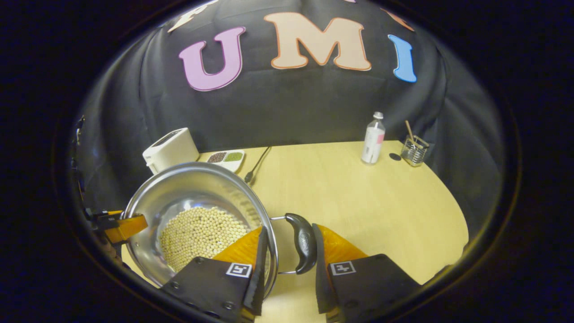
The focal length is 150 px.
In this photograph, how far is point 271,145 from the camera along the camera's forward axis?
24.10 inches

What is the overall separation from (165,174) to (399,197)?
0.56m

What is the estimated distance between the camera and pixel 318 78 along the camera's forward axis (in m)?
0.42

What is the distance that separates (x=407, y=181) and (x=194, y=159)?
82.8 centimetres

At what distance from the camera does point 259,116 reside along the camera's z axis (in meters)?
0.52

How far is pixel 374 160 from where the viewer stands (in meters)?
0.44

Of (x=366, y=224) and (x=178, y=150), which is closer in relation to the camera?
(x=366, y=224)

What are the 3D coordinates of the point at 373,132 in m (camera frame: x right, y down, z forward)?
(0.270, -0.117, 0.389)

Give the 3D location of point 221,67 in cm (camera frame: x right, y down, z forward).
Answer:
(-24.1, -40.5, 36.5)

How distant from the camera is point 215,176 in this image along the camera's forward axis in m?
0.18

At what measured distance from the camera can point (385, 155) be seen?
495mm

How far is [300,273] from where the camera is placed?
93 mm

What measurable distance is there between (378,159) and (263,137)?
0.48 meters

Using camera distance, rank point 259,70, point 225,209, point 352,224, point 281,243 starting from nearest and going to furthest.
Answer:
1. point 225,209
2. point 281,243
3. point 352,224
4. point 259,70

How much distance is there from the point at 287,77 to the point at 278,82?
0.04 metres

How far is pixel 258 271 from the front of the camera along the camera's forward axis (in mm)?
62

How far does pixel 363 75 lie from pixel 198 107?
26.05 inches

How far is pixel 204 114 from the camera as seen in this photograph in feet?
1.60

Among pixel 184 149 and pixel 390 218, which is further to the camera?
pixel 184 149

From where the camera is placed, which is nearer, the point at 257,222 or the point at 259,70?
the point at 257,222

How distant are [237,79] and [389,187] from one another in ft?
2.15

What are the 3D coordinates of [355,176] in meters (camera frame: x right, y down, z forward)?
(0.211, 0.041, 0.416)

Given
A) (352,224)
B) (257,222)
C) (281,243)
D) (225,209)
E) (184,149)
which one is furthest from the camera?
(184,149)
